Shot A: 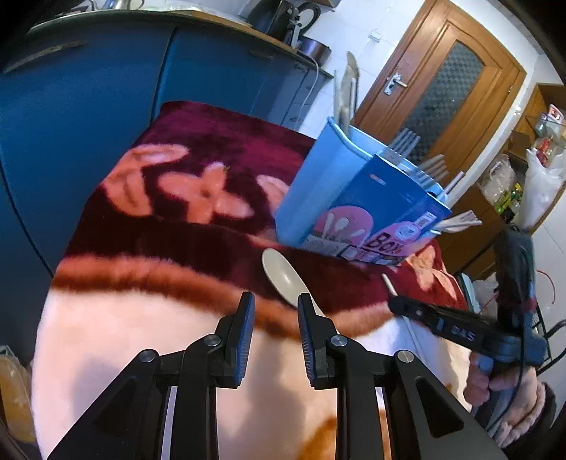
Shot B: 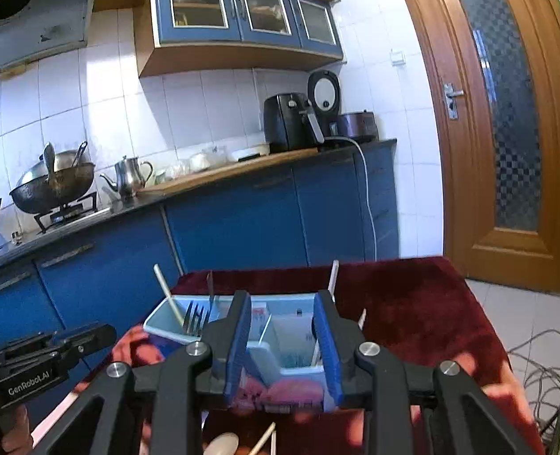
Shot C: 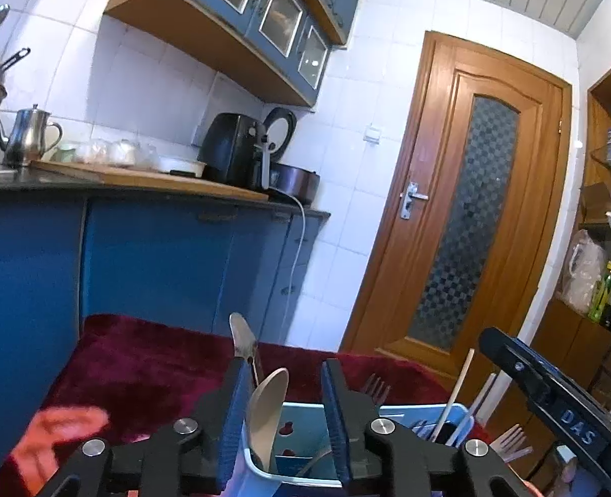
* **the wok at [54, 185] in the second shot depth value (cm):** 54.4
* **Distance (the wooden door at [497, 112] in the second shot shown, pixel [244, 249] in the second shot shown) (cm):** 126.1
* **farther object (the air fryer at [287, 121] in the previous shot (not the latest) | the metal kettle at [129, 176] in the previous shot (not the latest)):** air fryer
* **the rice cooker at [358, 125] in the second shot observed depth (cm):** 127.9
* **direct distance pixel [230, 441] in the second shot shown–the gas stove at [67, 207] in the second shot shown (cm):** 83.2
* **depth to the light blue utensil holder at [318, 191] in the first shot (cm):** 16.5
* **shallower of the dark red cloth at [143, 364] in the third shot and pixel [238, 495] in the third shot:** pixel [238, 495] in the third shot
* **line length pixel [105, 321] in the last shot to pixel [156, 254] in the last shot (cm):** 24.2
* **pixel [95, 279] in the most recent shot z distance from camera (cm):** 46.1
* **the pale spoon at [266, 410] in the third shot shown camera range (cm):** 13.8
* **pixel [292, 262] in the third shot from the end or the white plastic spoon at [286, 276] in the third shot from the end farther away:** pixel [292, 262] in the third shot from the end
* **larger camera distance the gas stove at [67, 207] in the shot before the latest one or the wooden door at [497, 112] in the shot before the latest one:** wooden door
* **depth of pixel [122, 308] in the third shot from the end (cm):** 10.8
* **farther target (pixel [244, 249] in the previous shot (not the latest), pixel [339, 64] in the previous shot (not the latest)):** pixel [339, 64] in the previous shot (not the latest)
